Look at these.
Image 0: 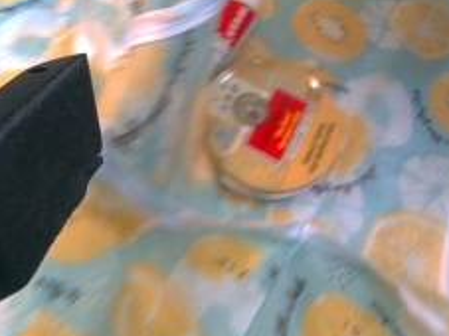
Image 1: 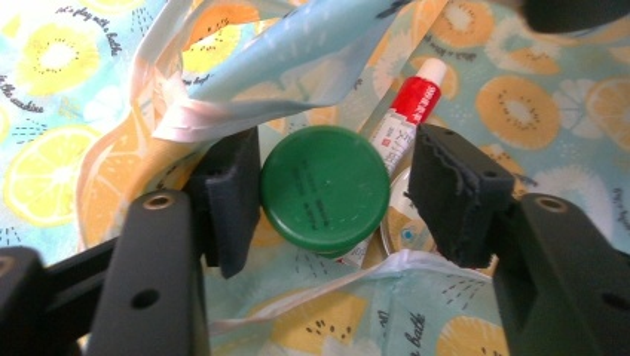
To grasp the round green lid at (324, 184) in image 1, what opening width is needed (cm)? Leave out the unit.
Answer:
3.8
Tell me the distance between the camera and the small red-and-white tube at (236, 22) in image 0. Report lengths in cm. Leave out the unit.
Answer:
23.7
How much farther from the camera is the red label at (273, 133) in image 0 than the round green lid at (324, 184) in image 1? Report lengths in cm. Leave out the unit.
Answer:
11.2
